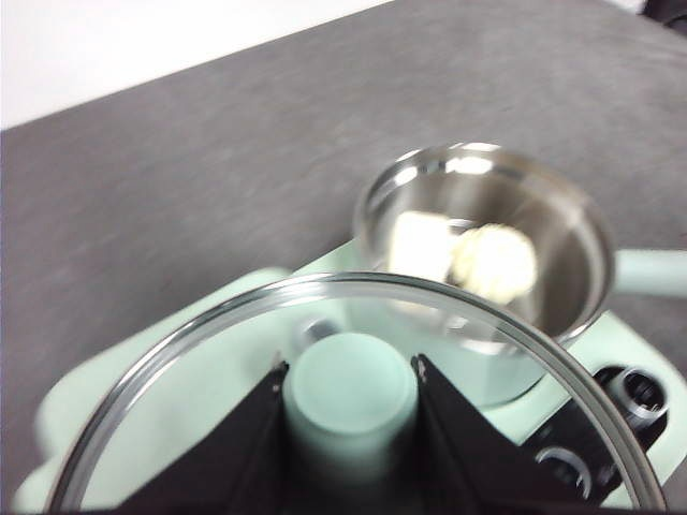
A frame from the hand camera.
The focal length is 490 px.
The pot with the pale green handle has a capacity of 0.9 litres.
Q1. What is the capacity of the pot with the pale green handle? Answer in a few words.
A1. 0.9 litres

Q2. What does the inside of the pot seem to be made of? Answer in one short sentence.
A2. The inside of the pot seems to be made of shiny metal.

Q3. Tell me the distance from the viewpoint to the spot at <202, 474>.
A3. 7.5 cm

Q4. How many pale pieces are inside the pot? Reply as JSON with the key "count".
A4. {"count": 2}

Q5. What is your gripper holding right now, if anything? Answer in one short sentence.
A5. I am holding a round clear lid by its pale green knob.

Q6. How far off is the smooth bun at <419, 241> from whoever took this picture?
A6. 32.2 cm

